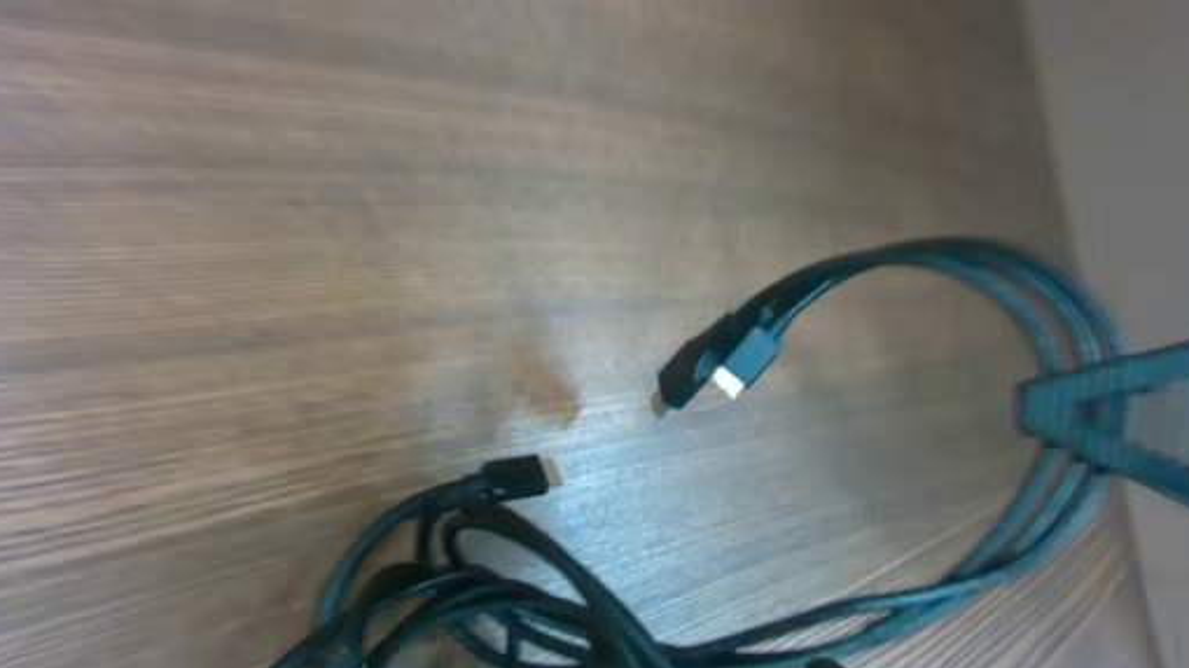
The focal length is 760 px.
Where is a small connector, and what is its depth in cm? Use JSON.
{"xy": [729, 353], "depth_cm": 27.7}
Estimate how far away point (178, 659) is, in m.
0.22
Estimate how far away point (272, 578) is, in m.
0.24
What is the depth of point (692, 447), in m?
0.37
